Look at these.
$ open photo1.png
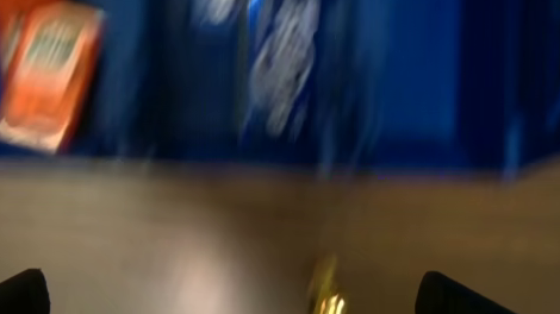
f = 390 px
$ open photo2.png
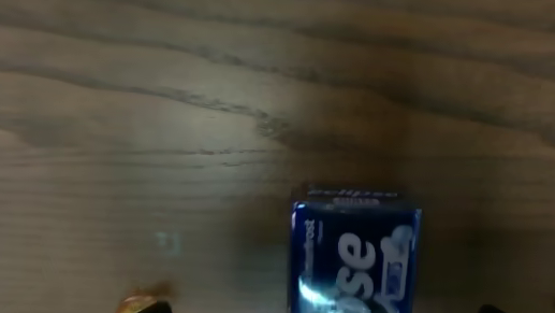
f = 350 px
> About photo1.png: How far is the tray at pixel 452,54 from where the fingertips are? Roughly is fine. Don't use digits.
two hundred seventeen millimetres
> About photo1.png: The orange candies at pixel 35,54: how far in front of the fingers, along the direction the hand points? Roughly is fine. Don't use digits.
one hundred sixteen millimetres
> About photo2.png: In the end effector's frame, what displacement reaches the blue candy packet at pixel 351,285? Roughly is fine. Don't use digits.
seven millimetres right, three millimetres up and four millimetres forward
